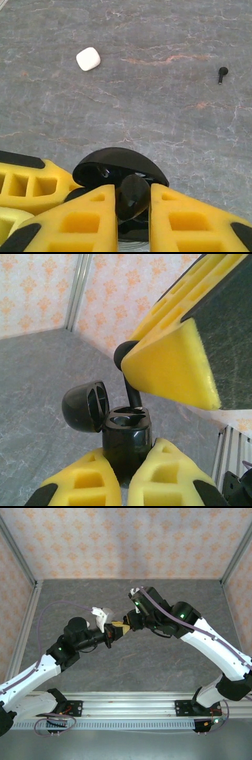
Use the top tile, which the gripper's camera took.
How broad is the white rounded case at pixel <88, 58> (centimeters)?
4.7 centimeters wide.
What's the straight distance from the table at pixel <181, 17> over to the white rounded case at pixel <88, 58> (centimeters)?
Looks like 21.5 centimeters.
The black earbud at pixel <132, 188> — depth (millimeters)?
About 85 millimeters from the camera.
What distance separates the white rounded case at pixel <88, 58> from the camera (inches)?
Approximately 19.1 inches.
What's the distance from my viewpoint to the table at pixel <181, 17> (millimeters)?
The camera is 507 millimeters from the table at pixel <181, 17>.
